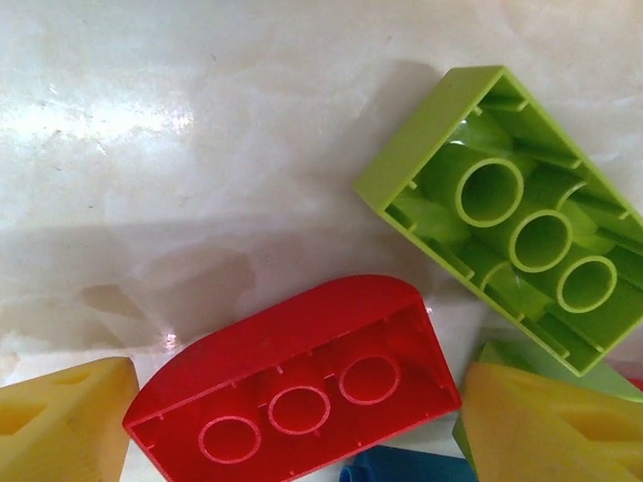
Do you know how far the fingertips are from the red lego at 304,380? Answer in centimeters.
1.3 centimeters
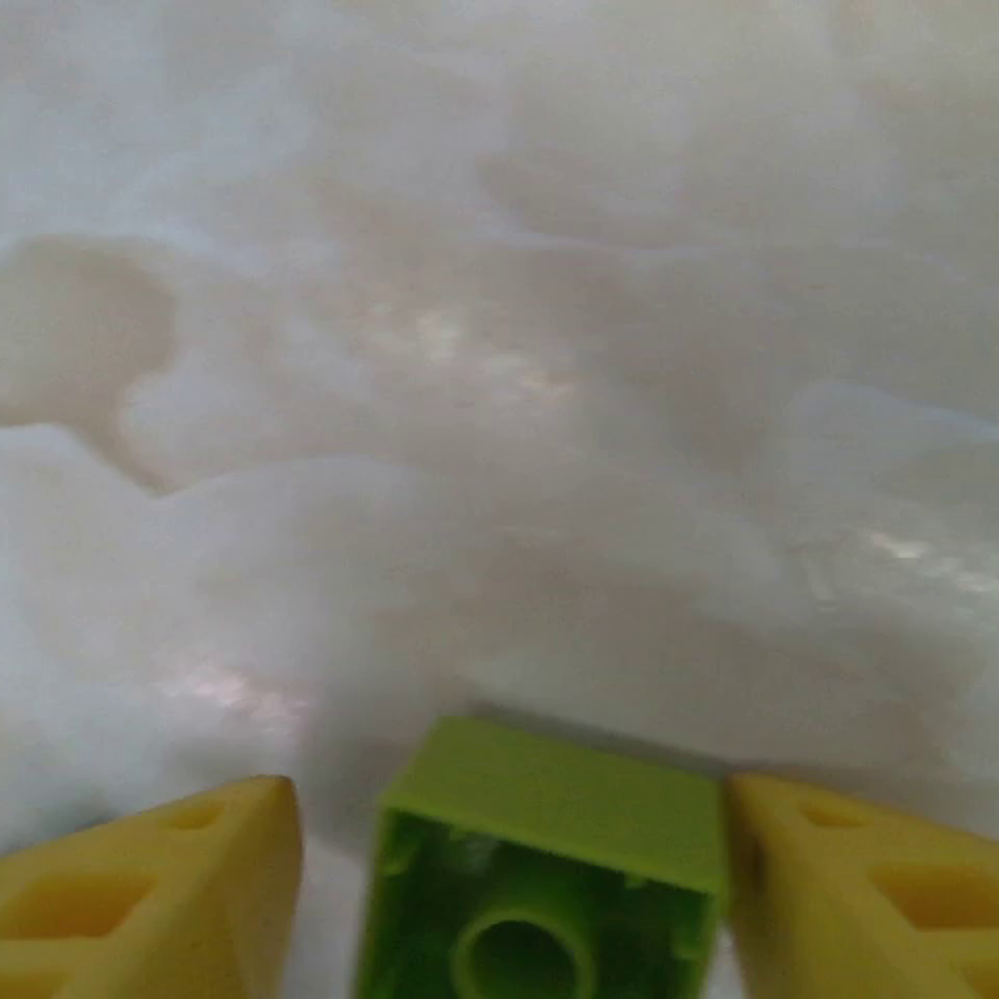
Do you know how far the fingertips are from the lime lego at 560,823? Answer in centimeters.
2.1 centimeters
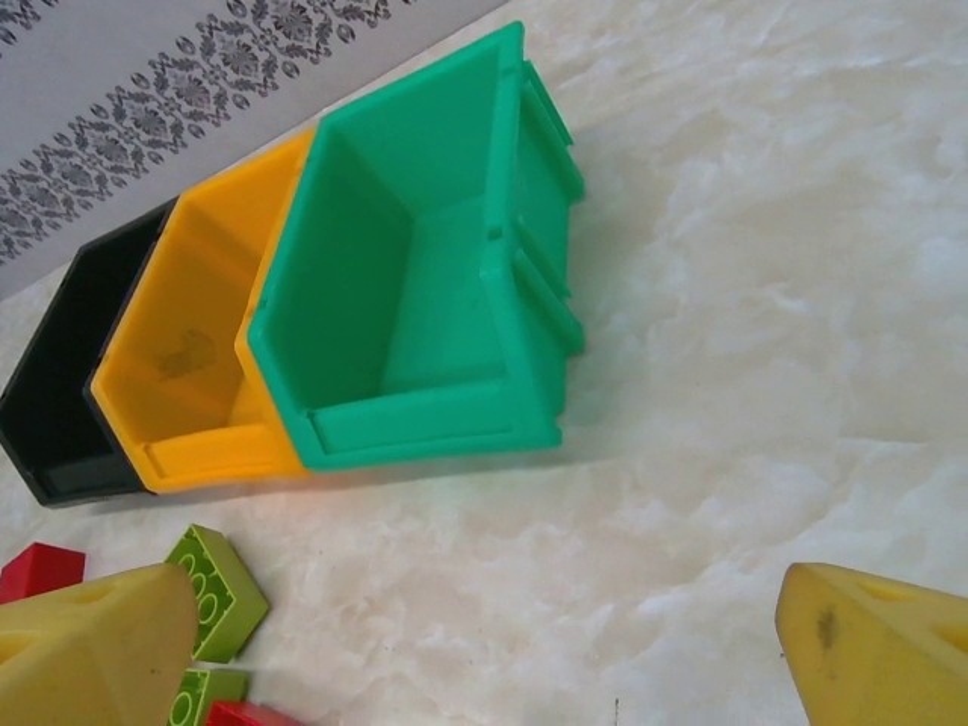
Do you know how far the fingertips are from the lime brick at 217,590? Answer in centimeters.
23.4 centimeters
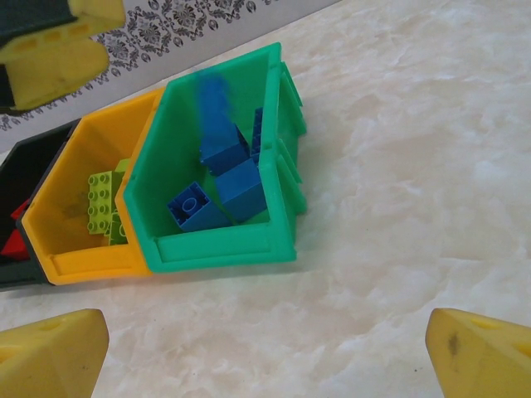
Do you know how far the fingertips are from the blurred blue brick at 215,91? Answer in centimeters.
26.6 centimeters
